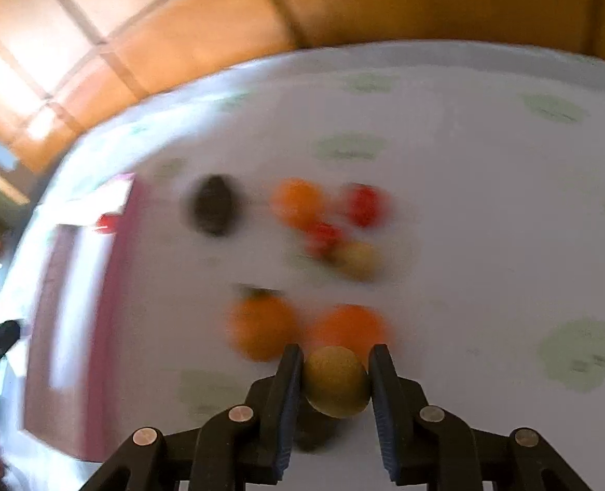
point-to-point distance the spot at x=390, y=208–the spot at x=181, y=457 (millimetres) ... 196
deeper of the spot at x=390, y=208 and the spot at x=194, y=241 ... spot at x=194, y=241
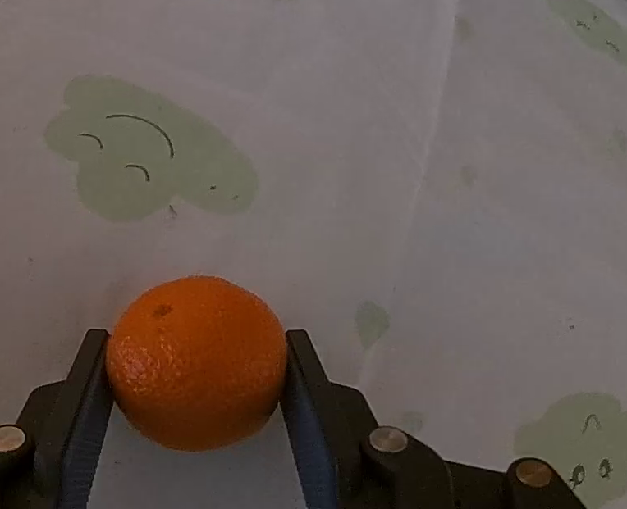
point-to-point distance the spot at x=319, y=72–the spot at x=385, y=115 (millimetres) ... 27
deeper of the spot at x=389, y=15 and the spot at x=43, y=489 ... spot at x=389, y=15
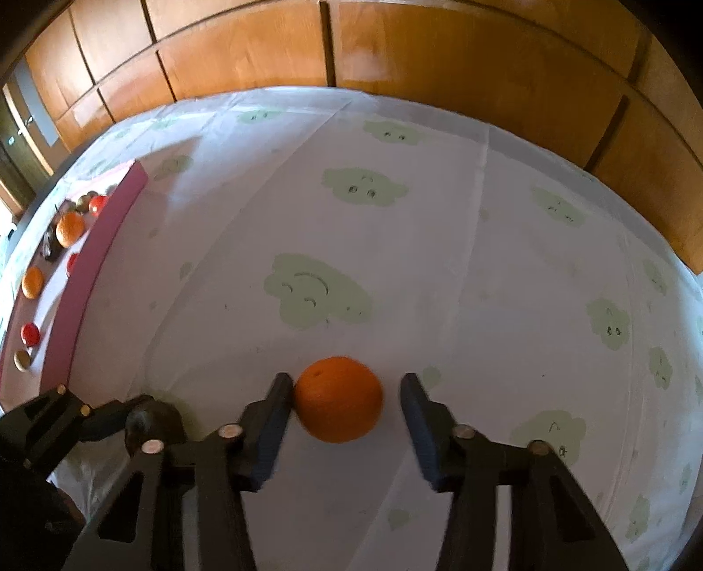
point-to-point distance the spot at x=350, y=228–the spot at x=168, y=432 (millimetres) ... 167
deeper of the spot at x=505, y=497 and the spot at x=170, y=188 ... spot at x=170, y=188
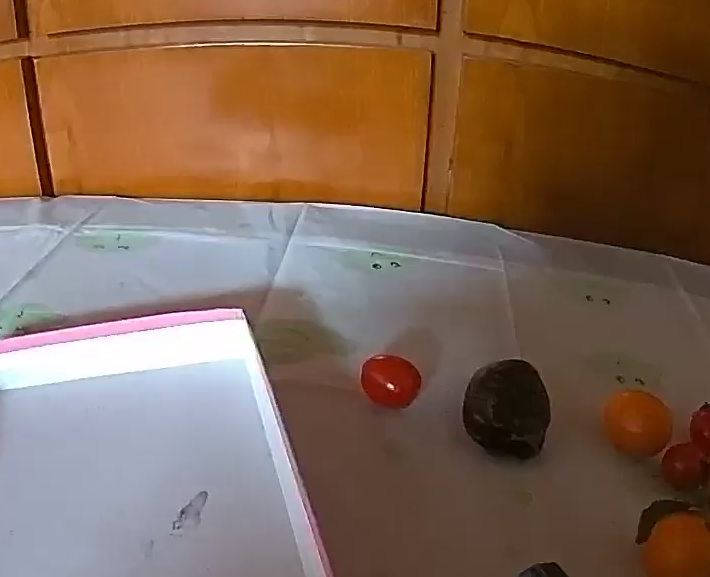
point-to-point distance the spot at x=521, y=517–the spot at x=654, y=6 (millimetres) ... 443
